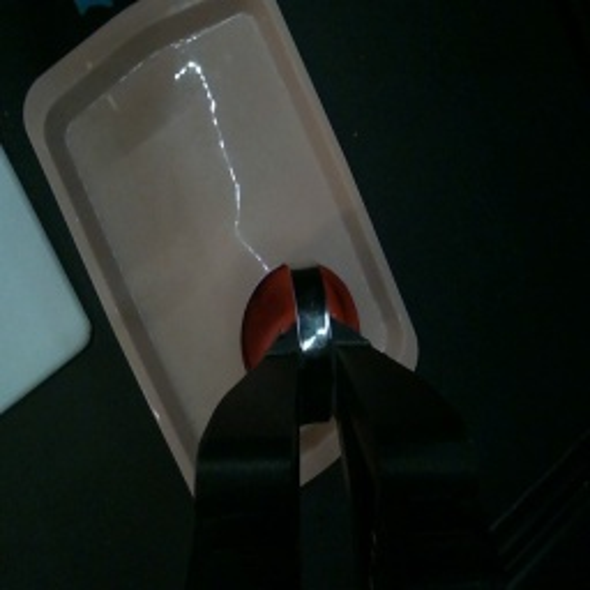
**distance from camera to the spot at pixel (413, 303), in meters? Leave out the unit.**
0.228

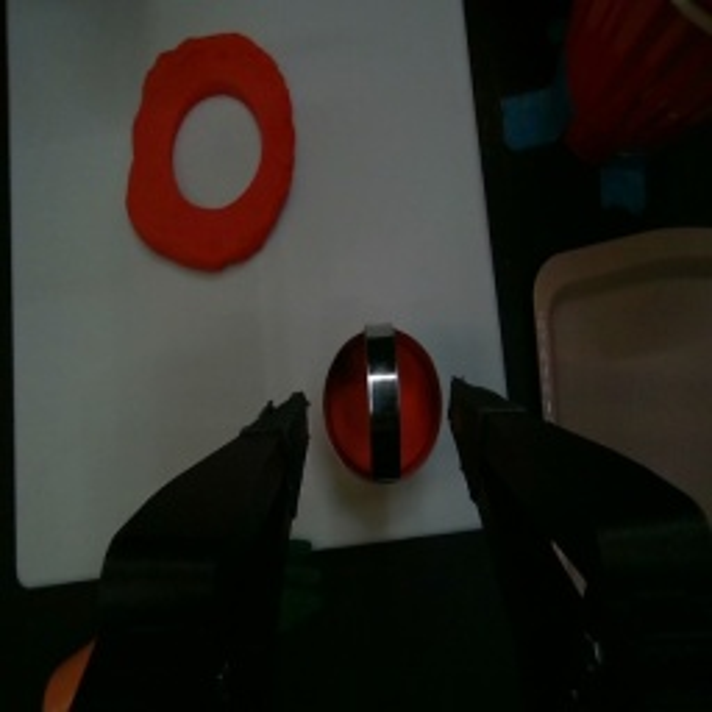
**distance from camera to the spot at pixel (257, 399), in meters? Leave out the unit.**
0.247

